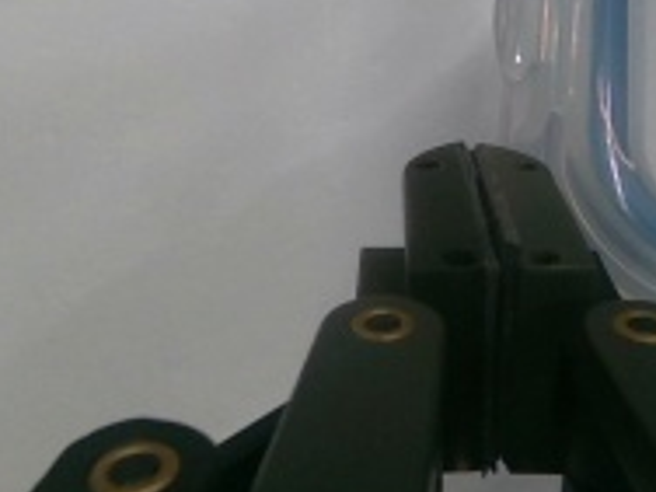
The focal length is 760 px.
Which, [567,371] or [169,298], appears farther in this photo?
[169,298]

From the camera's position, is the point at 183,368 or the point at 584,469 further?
the point at 183,368

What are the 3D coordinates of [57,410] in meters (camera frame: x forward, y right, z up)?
(0.132, -0.044, -0.027)

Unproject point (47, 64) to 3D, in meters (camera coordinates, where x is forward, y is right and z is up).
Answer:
(0.163, -0.057, 0.038)

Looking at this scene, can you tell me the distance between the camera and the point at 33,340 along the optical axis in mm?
137

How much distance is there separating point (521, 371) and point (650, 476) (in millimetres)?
23

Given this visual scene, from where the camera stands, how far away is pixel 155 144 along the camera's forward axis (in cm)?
15.6

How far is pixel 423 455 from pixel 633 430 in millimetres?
18

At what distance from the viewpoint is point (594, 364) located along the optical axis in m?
0.07

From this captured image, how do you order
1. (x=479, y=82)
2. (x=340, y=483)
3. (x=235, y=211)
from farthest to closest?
(x=479, y=82) > (x=235, y=211) > (x=340, y=483)

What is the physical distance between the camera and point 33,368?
0.14 m

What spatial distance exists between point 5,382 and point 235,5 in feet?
0.31

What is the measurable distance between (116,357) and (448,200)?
7.0 centimetres

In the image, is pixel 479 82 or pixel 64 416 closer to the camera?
pixel 64 416

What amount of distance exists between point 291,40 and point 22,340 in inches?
3.32

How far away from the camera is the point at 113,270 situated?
143 millimetres

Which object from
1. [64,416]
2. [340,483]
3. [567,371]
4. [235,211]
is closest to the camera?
[340,483]

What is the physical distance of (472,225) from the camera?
0.298ft

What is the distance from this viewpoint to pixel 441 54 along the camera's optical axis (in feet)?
0.57

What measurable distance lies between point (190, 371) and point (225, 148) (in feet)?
0.15

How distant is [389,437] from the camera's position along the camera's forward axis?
0.205 feet

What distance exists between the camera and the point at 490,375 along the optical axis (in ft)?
0.28

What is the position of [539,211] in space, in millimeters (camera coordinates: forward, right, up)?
(90, 26, 4)
